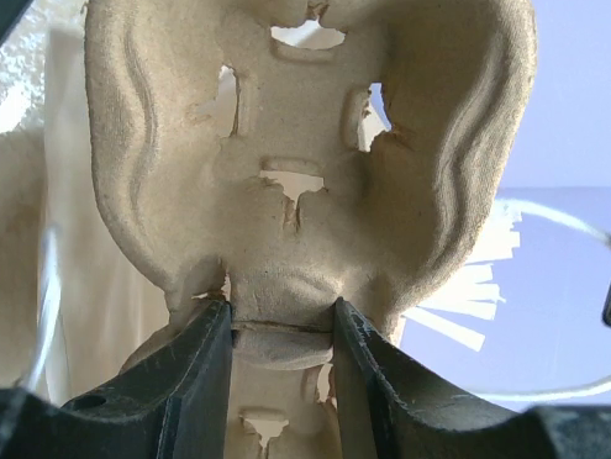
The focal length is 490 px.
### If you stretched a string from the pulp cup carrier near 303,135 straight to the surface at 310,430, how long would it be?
Straight-line distance, the pulp cup carrier near 303,135 to the surface at 310,430: 10.6 centimeters.

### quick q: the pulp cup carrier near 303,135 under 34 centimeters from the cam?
Yep.

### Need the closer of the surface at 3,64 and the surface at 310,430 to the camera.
For the surface at 3,64 versus the surface at 310,430, closer to the camera is the surface at 310,430.

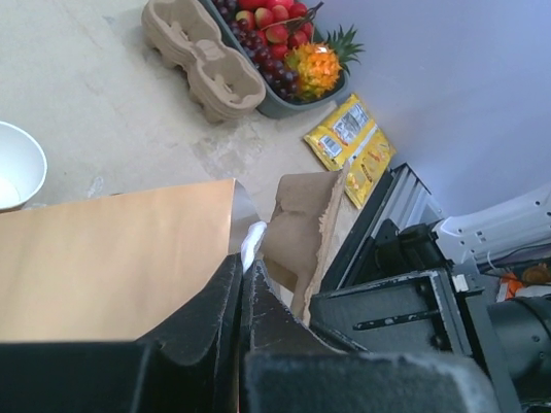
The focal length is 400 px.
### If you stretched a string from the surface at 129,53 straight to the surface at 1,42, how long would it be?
Straight-line distance, the surface at 129,53 to the surface at 1,42: 16.6 centimeters.

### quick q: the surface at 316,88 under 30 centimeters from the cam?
Nope.

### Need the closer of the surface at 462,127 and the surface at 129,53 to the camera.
For the surface at 462,127 versus the surface at 129,53, closer to the camera is the surface at 129,53.

